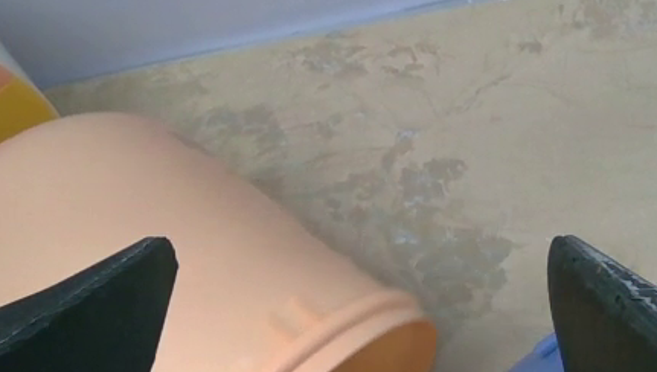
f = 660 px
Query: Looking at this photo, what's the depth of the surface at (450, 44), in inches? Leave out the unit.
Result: 25.3
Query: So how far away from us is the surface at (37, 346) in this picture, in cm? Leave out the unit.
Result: 9.5
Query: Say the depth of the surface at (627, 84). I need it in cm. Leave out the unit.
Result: 59.3
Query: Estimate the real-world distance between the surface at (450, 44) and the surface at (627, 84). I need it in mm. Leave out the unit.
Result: 175
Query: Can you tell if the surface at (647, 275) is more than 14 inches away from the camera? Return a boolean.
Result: True
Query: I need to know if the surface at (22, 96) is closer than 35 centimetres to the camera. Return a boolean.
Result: False
